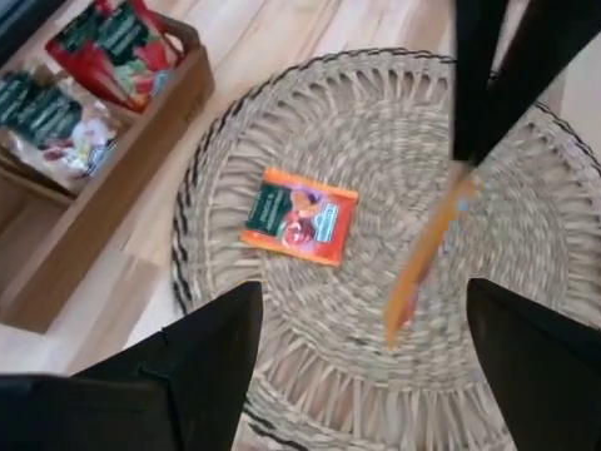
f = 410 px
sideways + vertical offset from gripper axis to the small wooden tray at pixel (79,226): left: 17.7 cm / down: 3.3 cm
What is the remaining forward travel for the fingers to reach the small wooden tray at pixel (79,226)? roughly 15.4 cm
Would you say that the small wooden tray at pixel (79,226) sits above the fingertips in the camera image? yes
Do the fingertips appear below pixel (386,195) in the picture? yes
